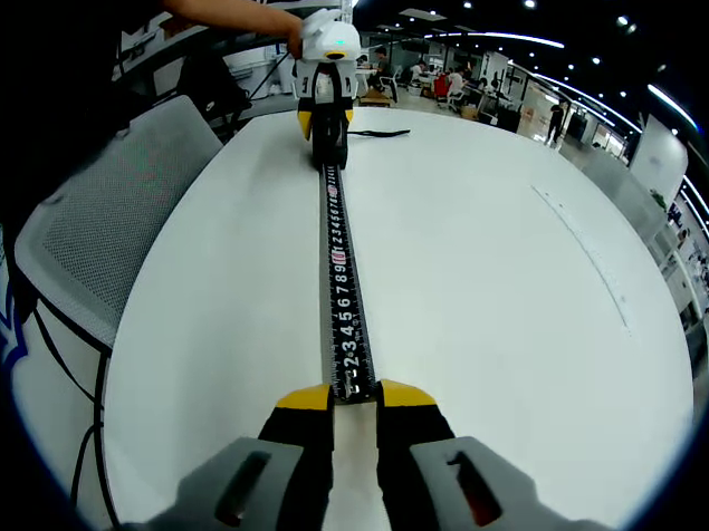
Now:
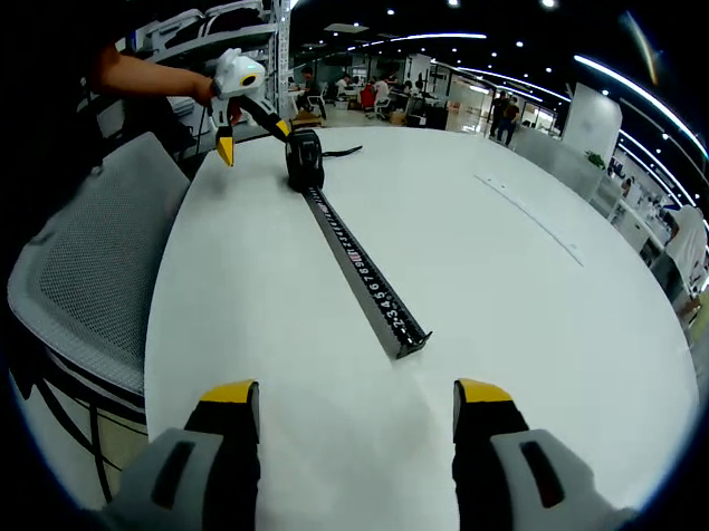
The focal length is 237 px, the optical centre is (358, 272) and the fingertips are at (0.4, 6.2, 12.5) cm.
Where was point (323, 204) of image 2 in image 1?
[334, 187]
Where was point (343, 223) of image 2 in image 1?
[346, 213]
